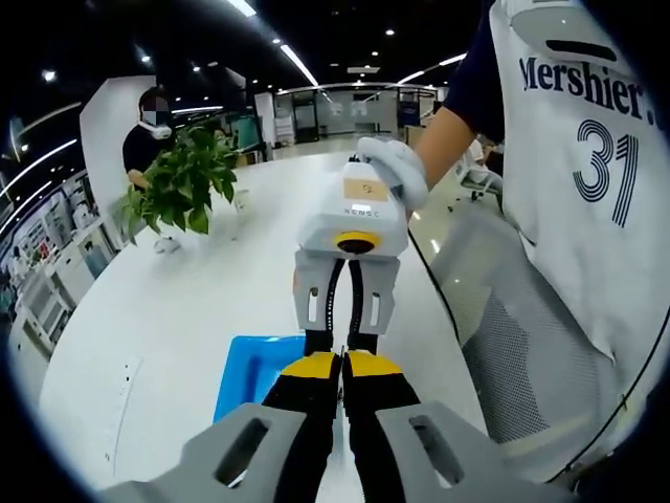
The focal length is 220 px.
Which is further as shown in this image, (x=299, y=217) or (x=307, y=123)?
(x=307, y=123)

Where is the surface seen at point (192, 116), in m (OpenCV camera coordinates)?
(-3.885, -3.606, 4.083)

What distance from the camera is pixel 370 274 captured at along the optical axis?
0.177 metres

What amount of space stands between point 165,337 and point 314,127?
251.21 inches

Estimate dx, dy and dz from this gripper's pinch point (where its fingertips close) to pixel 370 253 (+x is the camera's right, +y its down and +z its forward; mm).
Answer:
(18, -58, 33)

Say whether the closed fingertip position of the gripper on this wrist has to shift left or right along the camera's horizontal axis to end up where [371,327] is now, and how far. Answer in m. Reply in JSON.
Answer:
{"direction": "right", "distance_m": 0.022}

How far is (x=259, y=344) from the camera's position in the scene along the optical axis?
27.0 cm

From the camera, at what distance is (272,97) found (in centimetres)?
491.1

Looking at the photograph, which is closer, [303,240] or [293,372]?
[293,372]

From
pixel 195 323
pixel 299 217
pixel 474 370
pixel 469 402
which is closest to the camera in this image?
pixel 469 402

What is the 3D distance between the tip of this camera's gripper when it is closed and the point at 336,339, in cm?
22.0

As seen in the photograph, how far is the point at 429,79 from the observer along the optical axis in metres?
4.494

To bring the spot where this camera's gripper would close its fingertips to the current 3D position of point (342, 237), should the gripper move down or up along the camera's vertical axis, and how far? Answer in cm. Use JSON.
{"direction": "up", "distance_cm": 6.8}

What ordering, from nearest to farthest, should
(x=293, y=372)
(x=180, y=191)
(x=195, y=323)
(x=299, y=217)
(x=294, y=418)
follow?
1. (x=294, y=418)
2. (x=293, y=372)
3. (x=195, y=323)
4. (x=180, y=191)
5. (x=299, y=217)

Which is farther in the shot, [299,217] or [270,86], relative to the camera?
[270,86]

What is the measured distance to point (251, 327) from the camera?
34.7 centimetres

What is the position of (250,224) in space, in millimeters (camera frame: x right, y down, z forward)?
(-283, -90, 672)

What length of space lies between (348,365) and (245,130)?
1.839 metres

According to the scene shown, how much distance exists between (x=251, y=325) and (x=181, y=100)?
240.75 inches

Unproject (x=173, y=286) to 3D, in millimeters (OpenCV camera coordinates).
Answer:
(-420, 87, 444)

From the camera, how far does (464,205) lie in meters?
2.401

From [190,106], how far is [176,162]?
589.6 cm

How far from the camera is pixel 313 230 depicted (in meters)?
0.132

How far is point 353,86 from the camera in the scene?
15.954 feet

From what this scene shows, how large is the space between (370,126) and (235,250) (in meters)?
6.173

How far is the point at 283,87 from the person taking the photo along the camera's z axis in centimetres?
485.4

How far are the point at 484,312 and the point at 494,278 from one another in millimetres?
61
